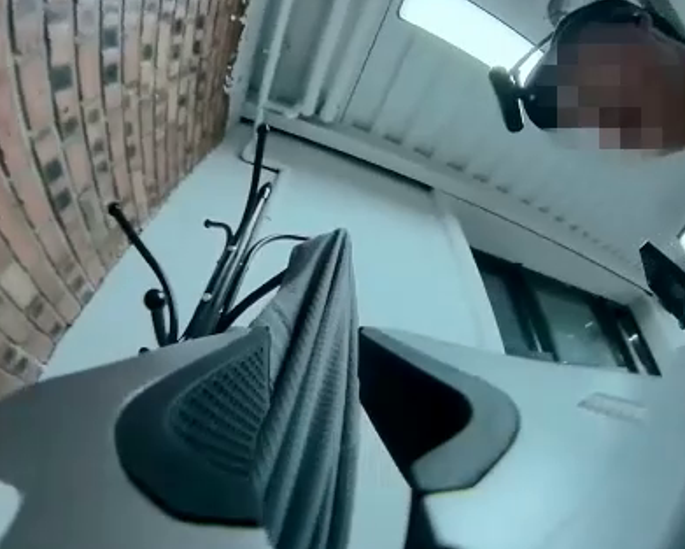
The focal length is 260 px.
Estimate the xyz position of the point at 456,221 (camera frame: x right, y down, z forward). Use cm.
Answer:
(65.6, -27.9, 144.7)

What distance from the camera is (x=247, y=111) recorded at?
1236 millimetres

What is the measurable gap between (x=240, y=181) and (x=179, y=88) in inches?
19.06

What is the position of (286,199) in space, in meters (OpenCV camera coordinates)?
(-0.236, -0.312, 1.061)

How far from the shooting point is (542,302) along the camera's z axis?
202.8cm

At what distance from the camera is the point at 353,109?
1.390 m

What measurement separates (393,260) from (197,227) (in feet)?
2.512

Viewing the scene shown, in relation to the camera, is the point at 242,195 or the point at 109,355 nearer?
the point at 109,355

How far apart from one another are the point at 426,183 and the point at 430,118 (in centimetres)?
41.1

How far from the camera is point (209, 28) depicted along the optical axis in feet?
1.689

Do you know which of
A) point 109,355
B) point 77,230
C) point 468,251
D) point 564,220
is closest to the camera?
point 77,230

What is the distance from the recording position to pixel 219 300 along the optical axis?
0.349 meters

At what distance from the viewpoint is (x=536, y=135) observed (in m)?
1.431

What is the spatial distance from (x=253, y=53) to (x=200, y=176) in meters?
0.686

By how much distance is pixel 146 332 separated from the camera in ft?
1.921

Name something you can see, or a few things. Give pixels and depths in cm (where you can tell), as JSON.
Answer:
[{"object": "garment", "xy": [316, 407]}, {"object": "coat rack", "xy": [230, 285], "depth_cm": 37.2}]

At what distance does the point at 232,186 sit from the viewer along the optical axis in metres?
0.974

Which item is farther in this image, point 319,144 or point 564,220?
point 564,220
